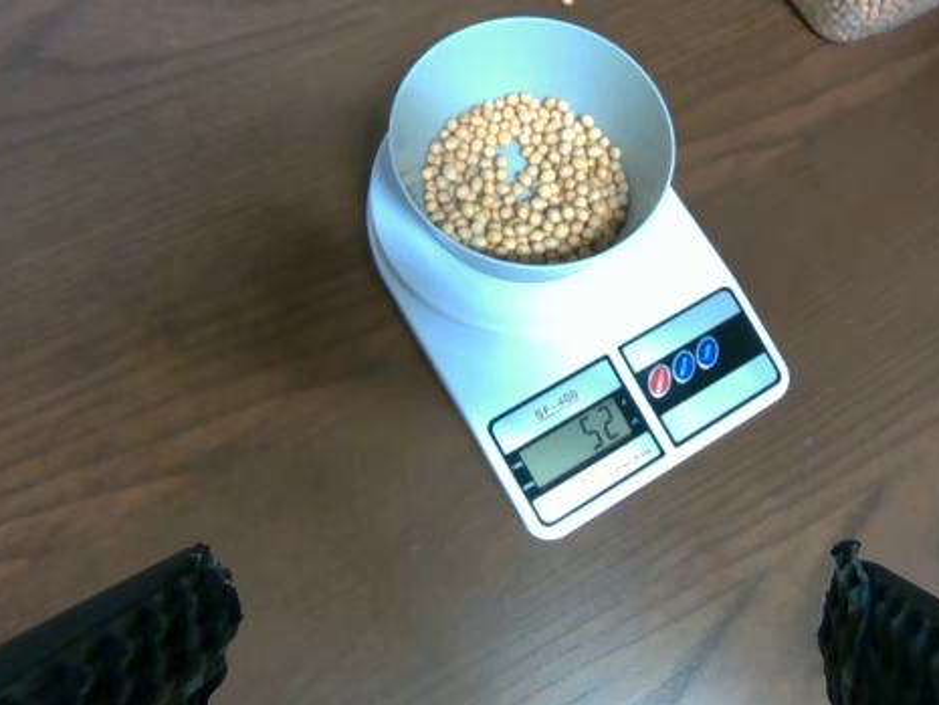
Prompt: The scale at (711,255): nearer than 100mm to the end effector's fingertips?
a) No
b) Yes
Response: a

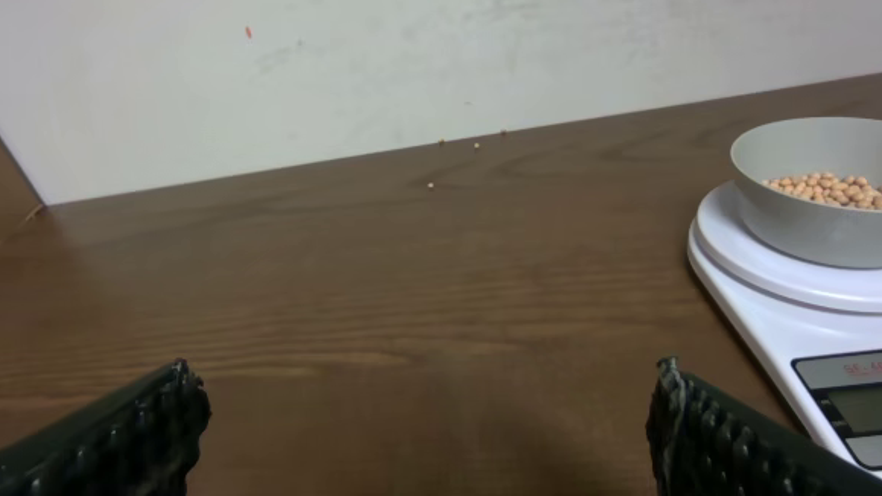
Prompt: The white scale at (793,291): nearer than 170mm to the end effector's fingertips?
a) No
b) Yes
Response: a

